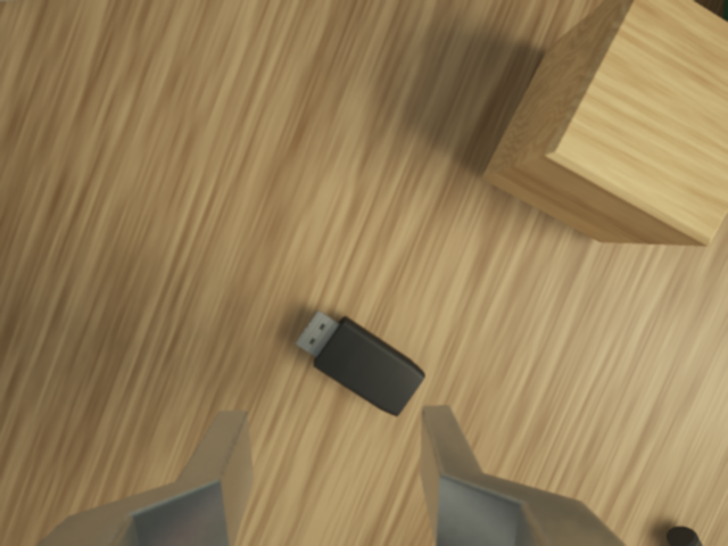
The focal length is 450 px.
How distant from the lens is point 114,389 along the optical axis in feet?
0.52

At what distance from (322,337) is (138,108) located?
0.10 metres

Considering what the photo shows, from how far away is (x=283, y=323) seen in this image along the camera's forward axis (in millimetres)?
161

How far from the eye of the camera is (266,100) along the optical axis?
6.05 inches

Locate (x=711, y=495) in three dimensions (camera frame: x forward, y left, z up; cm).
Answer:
(18.0, -14.0, -8.9)

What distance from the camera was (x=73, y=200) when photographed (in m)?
0.15

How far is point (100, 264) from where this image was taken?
6.08 inches

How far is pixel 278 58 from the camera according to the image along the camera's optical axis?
0.15 m

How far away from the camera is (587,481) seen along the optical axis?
0.575ft

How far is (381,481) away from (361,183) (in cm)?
11.1

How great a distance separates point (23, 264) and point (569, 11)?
20.9 cm

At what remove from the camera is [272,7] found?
15.1 cm

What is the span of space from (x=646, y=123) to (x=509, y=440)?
11.9cm

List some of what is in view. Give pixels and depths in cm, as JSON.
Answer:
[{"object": "block", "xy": [627, 126], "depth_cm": 11.2}, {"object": "plug", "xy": [362, 362], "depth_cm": 15.4}]

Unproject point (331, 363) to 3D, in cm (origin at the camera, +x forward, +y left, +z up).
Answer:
(15.4, 1.1, -3.1)
